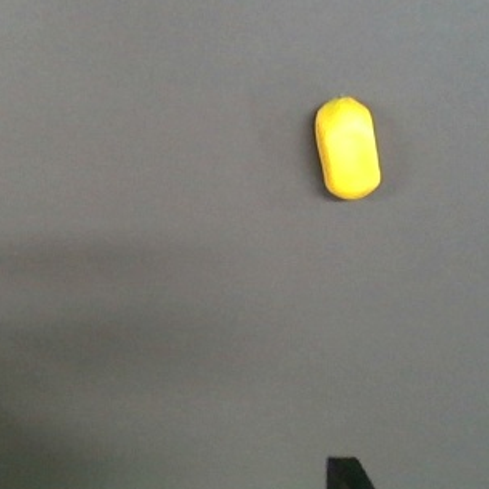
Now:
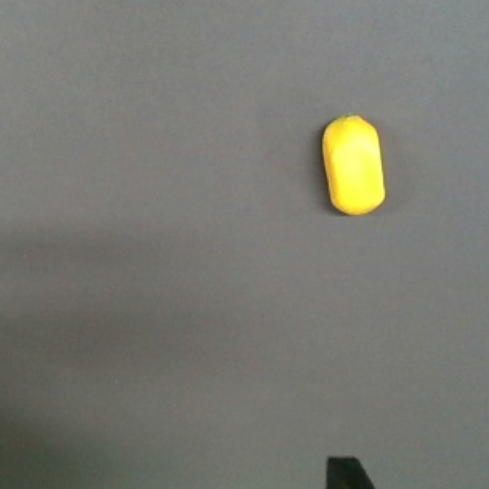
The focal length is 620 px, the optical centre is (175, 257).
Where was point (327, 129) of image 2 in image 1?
[319, 111]
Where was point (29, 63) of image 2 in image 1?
[13, 55]
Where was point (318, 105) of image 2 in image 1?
[309, 87]
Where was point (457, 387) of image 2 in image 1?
[462, 374]
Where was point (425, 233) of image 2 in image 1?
[424, 216]
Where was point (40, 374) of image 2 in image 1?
[36, 373]
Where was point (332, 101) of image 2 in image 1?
[324, 83]
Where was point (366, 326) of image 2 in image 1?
[366, 314]
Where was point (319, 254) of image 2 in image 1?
[316, 241]
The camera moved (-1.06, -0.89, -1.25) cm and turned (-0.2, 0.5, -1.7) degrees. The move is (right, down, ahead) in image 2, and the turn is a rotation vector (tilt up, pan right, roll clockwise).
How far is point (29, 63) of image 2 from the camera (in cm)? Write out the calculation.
In image 1: (13, 55)
Lens distortion: small
Without the rotation = (13, 55) rotated by (0.2, -0.5, 1.7) degrees = (13, 47)
Shift in x = 13 - 29 = -16 px
Pixels from centre = 13 - 175 = -162 px
Depth = (focal length · move right - pixels from centre · move ahead) / shift = (620 · (-1.06) - (-162) · (-1.25)) / (-16) = (-657.2 - 202.5) / (-16) = -859.7 / (-16) = 53.7 cm
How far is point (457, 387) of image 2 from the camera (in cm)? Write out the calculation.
In image 1: (462, 374)
Lens distortion: small
Without the rotation = (462, 374) rotated by (0.2, -0.5, 1.7) degrees = (452, 380)
Shift in y = 380 - 387 = -7 px, too small to triangulate
Depth by eye ≈ 58.6 cm
